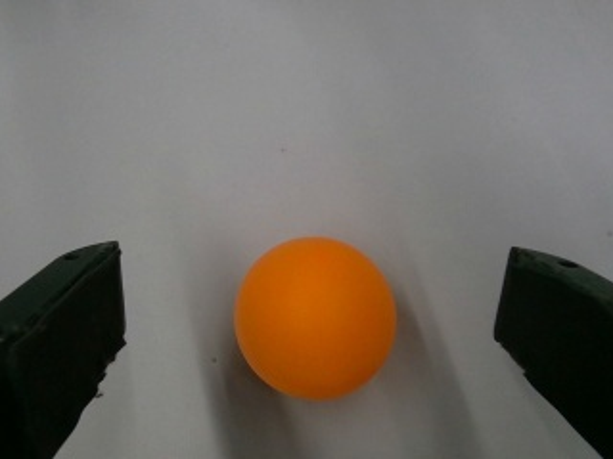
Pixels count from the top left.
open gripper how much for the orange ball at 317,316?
3.9 cm.
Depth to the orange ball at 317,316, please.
8.9 cm.
